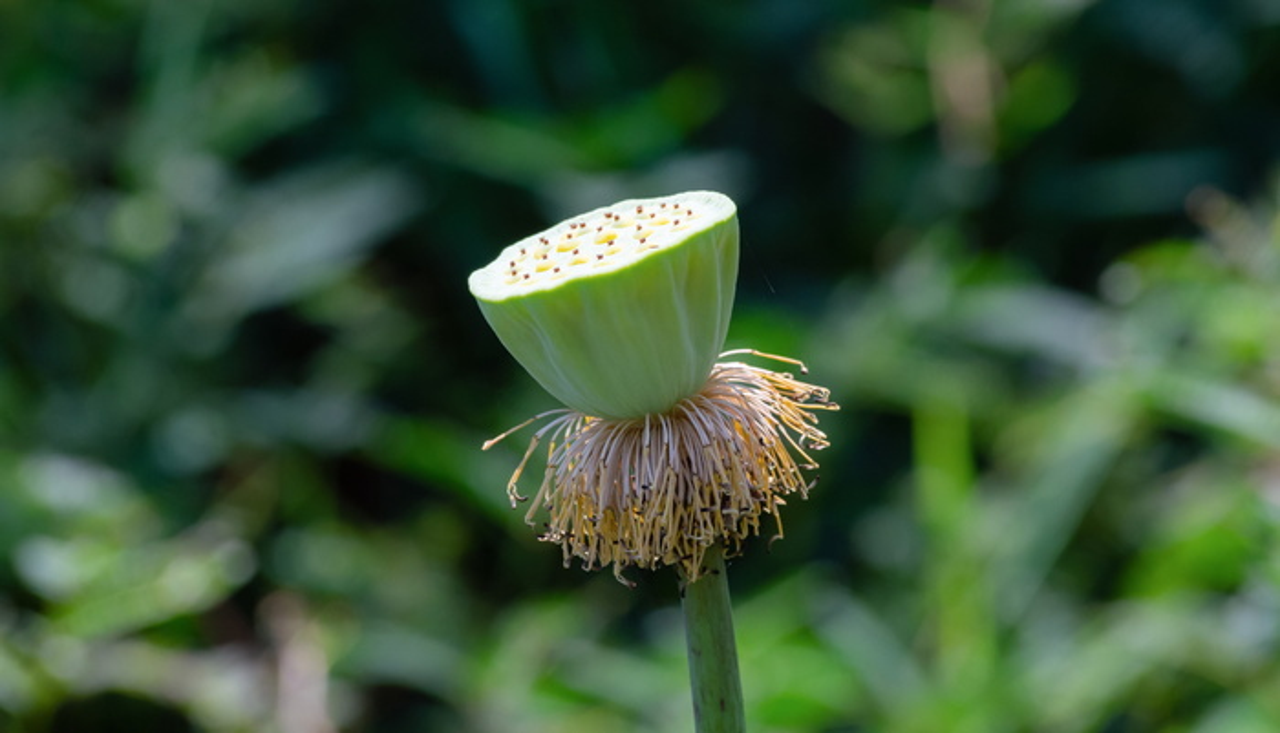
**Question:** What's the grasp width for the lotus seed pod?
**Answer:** roughly 47 mm

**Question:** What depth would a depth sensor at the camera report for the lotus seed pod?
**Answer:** roughly 363 mm

